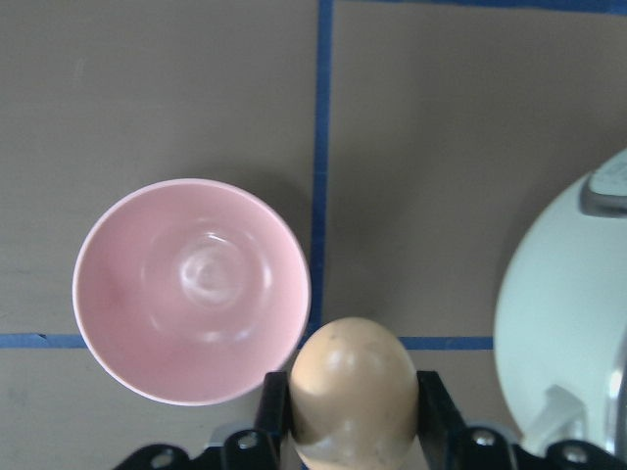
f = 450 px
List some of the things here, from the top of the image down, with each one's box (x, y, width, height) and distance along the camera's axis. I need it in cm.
1. white electric kettle: [495, 150, 132, 309]; 24.6 cm
2. pink bowl: [72, 179, 238, 226]; 30.0 cm

